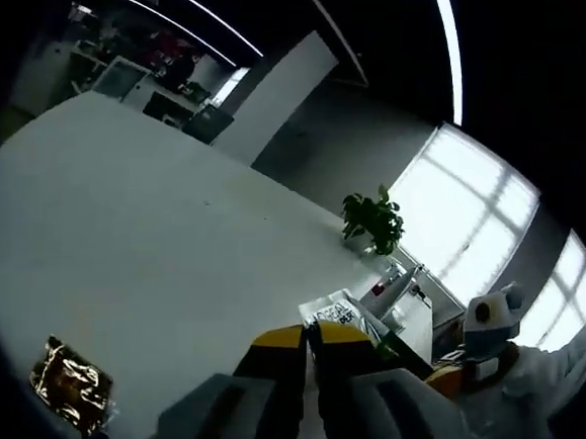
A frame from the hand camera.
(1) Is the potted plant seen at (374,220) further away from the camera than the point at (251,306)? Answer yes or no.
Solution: yes
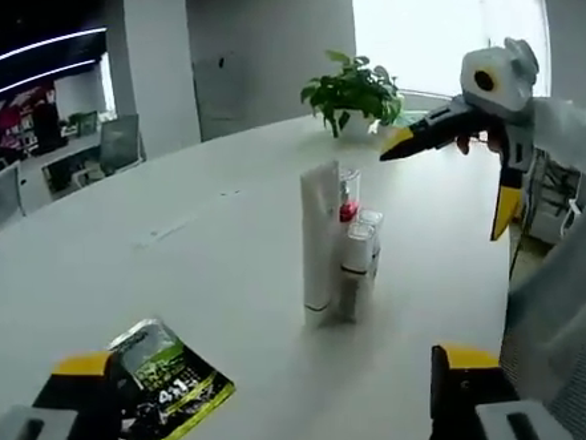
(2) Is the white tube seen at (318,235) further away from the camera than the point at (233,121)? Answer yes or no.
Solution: no
